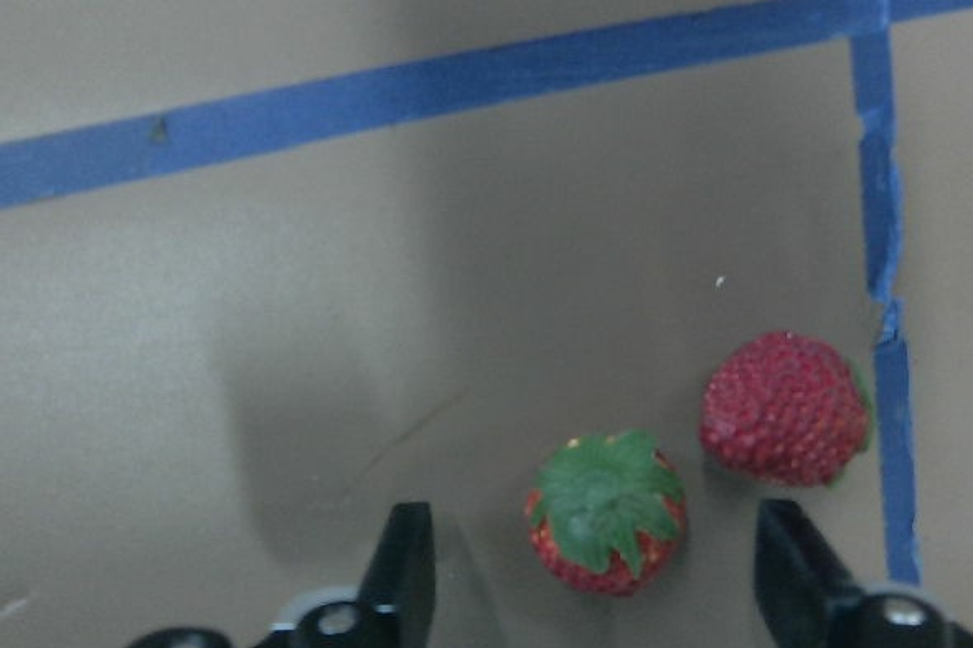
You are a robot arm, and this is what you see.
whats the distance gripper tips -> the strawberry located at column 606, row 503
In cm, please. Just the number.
2.5

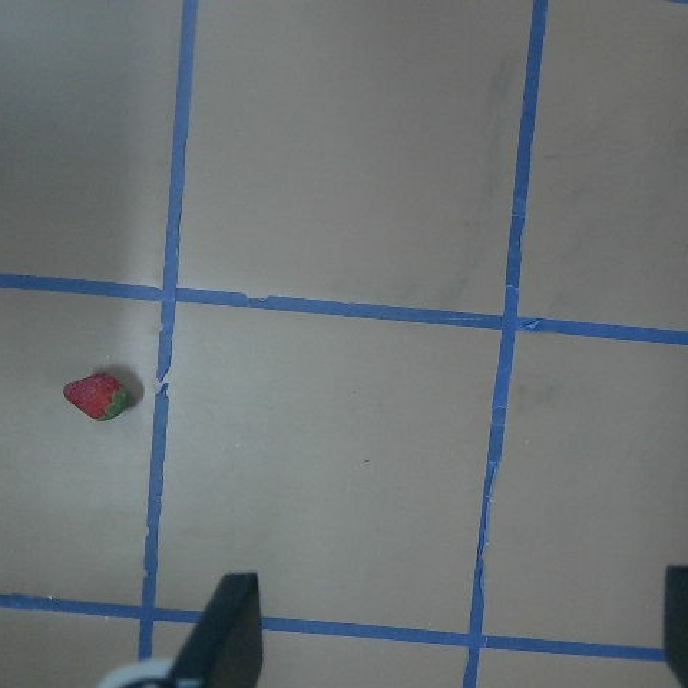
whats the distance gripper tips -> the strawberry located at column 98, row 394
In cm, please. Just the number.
36.5

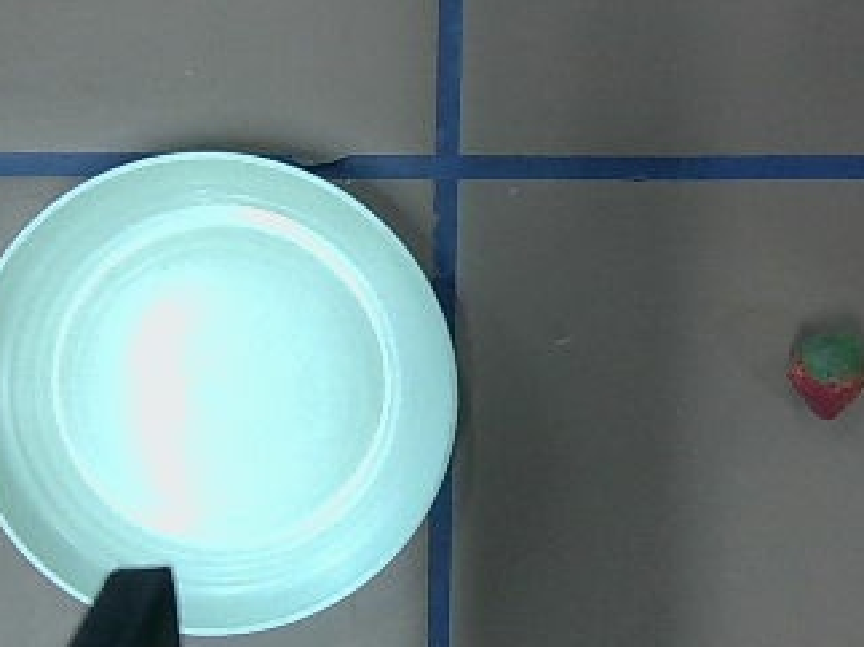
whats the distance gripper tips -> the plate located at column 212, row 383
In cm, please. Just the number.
37.5

